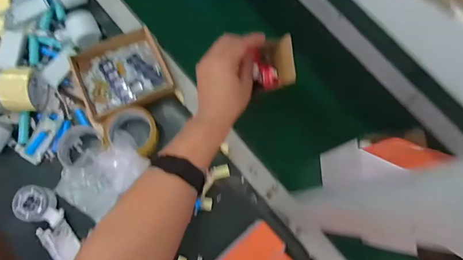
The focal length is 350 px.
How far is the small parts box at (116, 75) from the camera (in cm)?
68.4
